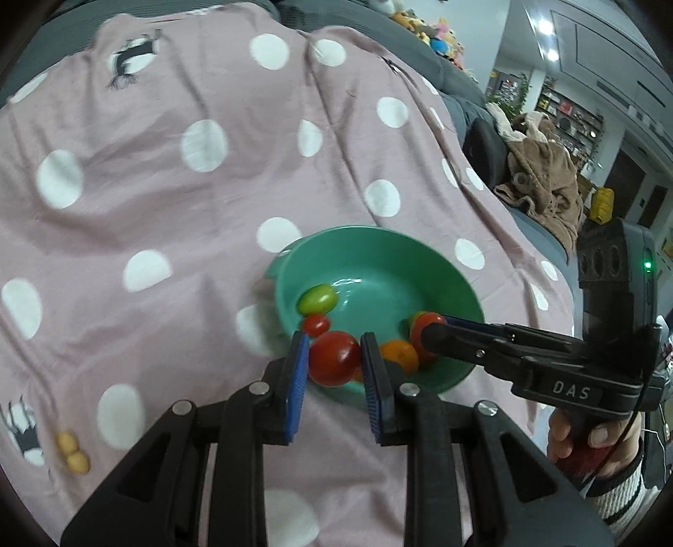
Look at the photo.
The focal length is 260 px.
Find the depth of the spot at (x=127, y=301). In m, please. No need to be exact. approx. 0.22 m
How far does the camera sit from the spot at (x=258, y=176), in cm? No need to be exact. approx. 37 cm
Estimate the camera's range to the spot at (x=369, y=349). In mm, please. approx. 104 mm
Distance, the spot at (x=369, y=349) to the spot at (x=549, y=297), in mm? approx. 536 mm
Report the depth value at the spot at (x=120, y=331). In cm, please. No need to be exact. approx. 21 cm
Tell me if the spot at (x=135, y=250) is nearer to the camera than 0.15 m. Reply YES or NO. NO
